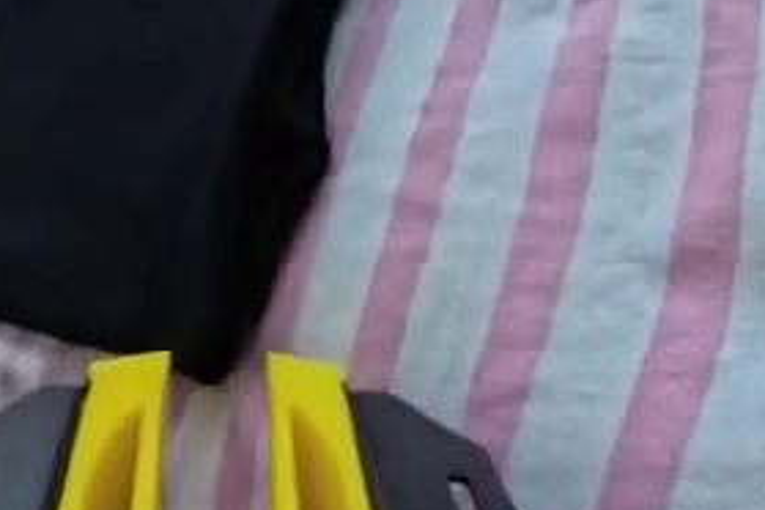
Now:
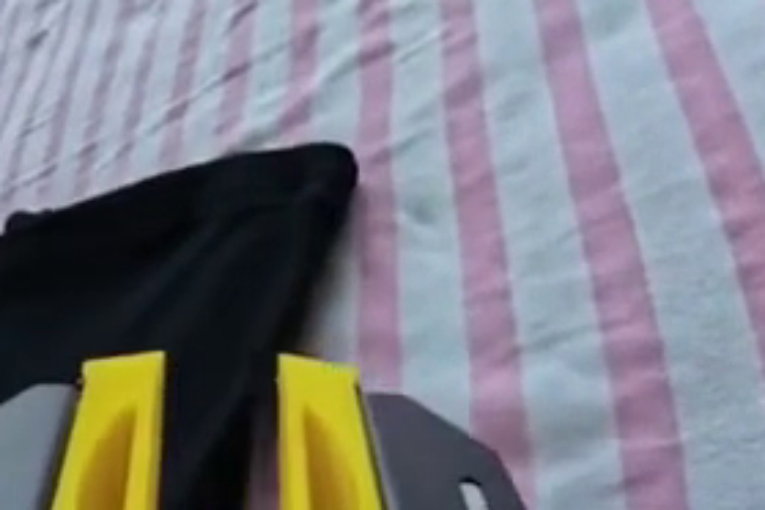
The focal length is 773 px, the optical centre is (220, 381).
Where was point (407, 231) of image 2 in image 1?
out of view
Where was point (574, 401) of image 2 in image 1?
out of view
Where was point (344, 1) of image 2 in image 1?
out of view
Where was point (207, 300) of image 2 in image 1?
out of view
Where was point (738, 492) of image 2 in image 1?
out of view
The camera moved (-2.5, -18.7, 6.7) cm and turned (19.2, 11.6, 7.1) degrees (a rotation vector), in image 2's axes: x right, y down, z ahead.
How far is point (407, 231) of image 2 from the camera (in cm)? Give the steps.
Match in image 1: out of view, so can't triangulate
Estimated depth ~ 33.6 cm
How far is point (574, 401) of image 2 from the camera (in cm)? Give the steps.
Match in image 1: out of view, so can't triangulate
Estimated depth ~ 25.5 cm
